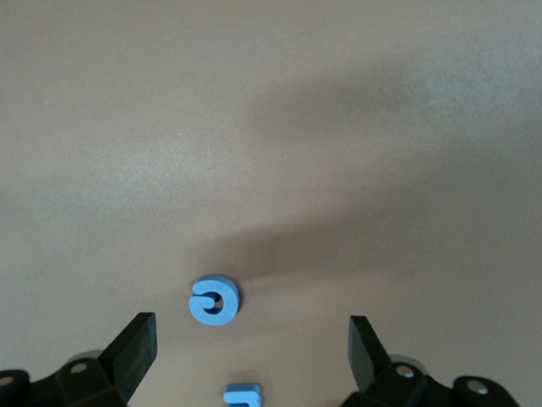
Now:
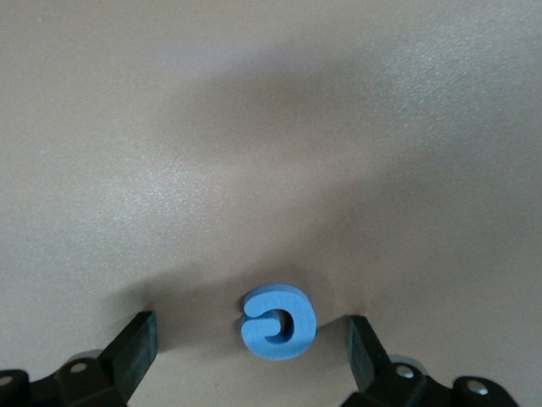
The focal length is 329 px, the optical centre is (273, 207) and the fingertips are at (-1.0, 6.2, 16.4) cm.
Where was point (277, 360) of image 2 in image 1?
[211, 324]
